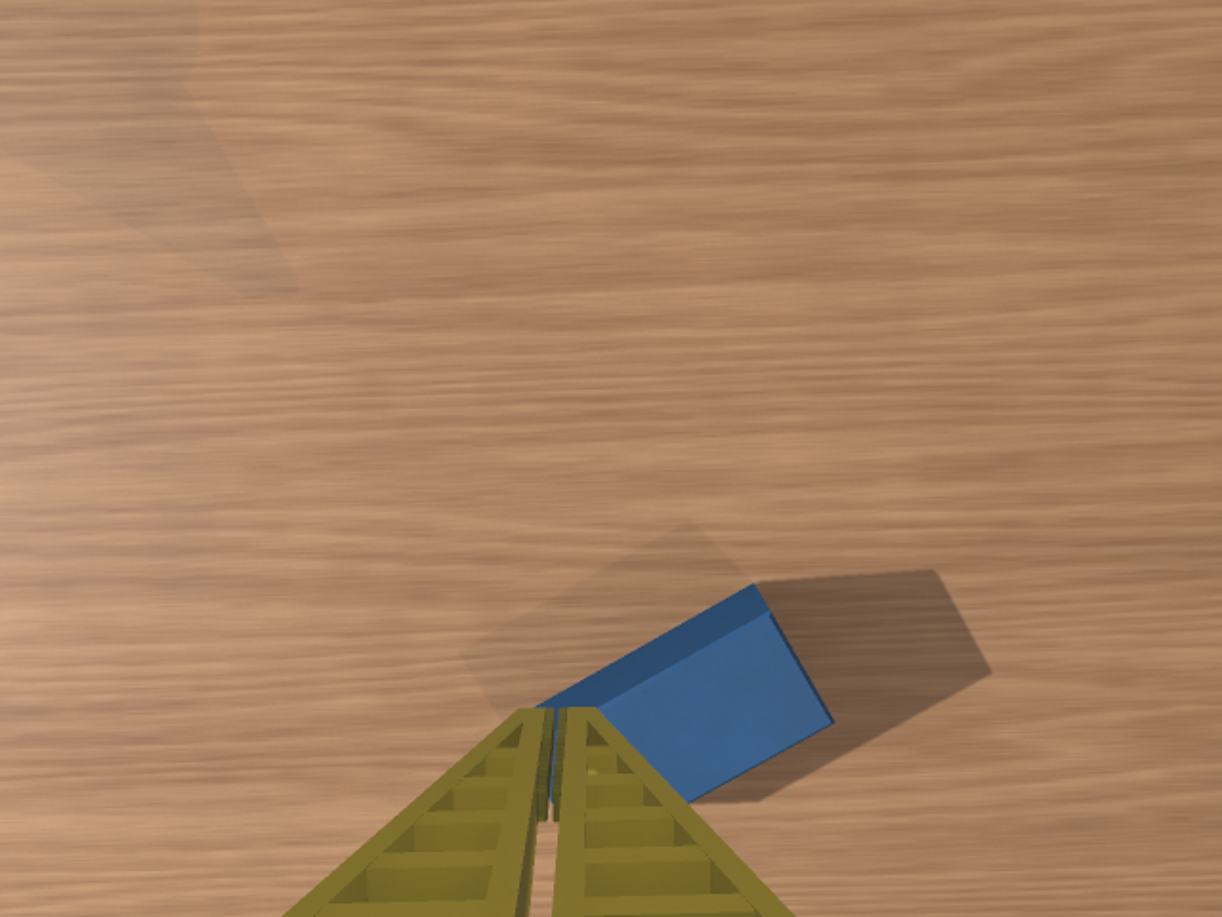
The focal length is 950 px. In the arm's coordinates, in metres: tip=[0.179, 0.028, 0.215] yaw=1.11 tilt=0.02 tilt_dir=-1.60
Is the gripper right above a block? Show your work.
Block: pixel (707, 696)
Going straight down, the gripper lands at: (577, 563)
Error right in the image: about 0.034 m
Error up in the image: about -0.029 m
Image right, in the arm's axes = (cos(yaw), sin(yaw)) = (cos(1.11), sin(1.11)) = (0.445, 0.896)
Image up, in the arm's axes = (-sin(yaw), cos(yaw)) = (-0.896, 0.445)
Move = error right * image right + error up * image up = 0.034 * (0.445, 0.896) + (-0.029) * (-0.896, 0.445) = (0.041, 0.018) m
New position = tip + move = (0.179, 0.028) + (0.041, 0.018) = (0.220, 0.046) m
Distance to move = sqrt(0.041^2 + 0.018^2) = 0.045 m
Lined up (within 0.02 m)? 0.045 >= 0.02, so no
